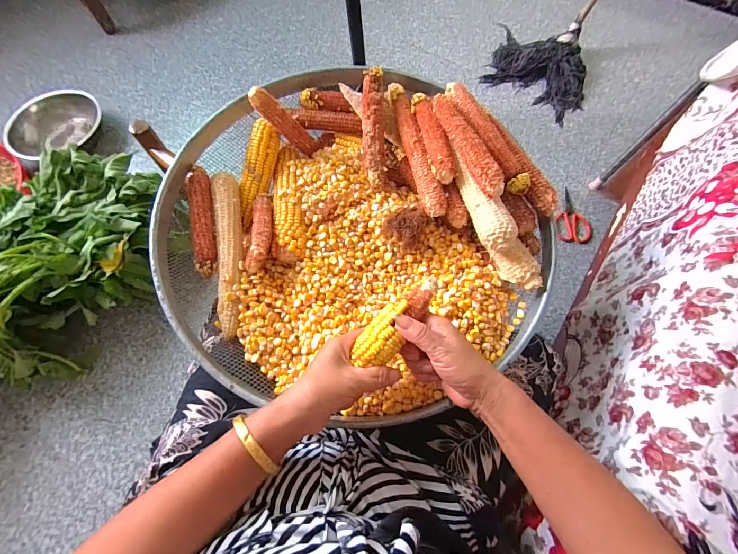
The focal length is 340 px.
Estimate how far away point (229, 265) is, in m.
0.444
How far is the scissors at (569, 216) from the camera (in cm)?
97.8
